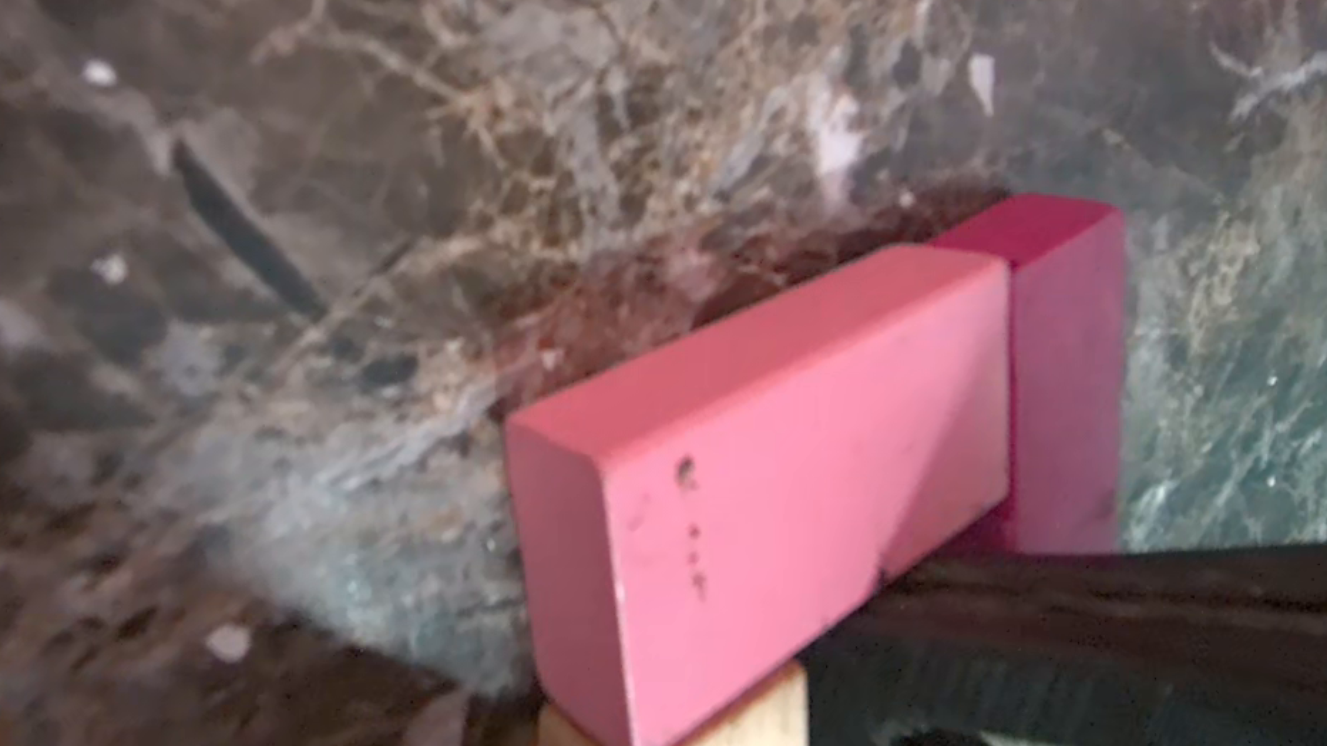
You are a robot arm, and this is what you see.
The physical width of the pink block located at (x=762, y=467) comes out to 3.1cm.
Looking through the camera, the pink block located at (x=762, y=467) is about 8.8cm away.
